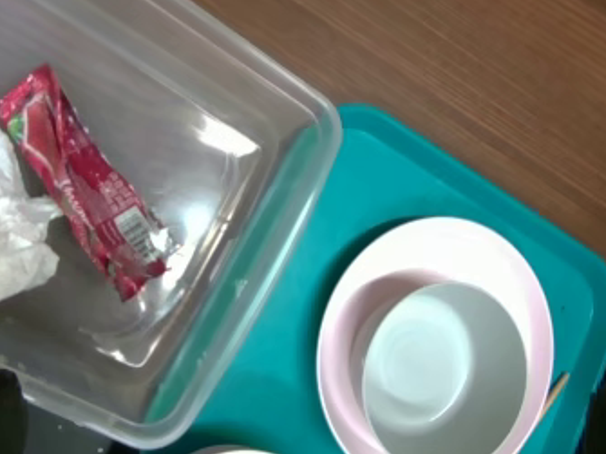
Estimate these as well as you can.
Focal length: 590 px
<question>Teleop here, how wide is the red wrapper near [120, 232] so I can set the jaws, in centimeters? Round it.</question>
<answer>about 3 centimeters</answer>
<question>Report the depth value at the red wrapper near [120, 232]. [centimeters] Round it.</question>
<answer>about 34 centimeters</answer>
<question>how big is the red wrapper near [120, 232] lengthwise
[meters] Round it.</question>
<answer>about 0.13 meters</answer>
